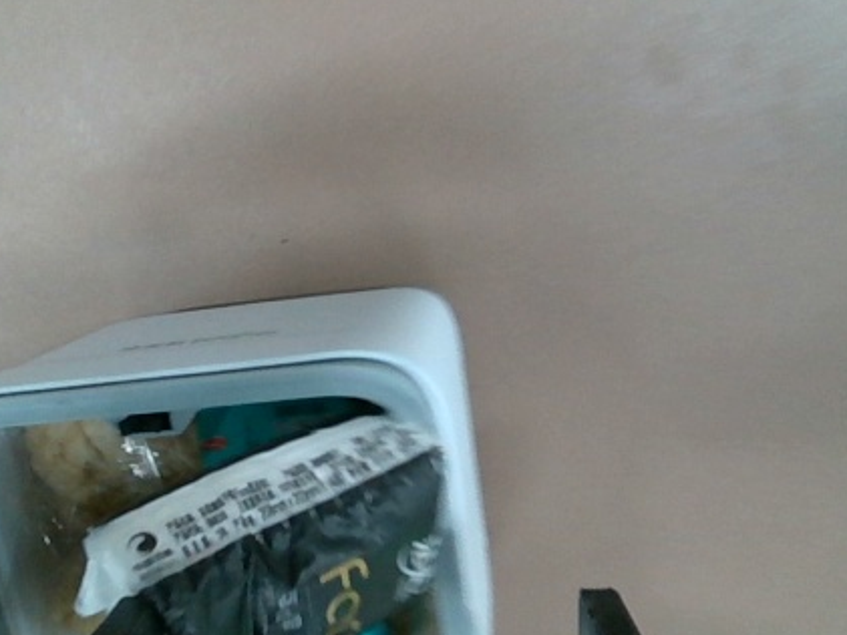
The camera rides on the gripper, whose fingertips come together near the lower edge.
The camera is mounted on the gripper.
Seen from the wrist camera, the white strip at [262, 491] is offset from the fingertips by 0.02 metres left.
